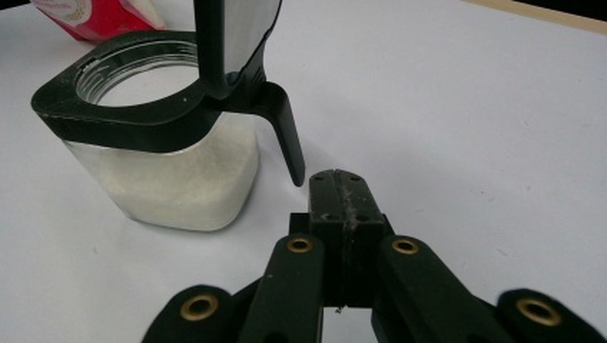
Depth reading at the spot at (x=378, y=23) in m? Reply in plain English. Maybe 0.336 m.
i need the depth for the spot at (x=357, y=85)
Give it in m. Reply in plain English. Depth: 0.261 m.
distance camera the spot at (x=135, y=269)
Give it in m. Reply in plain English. Around 0.161 m.
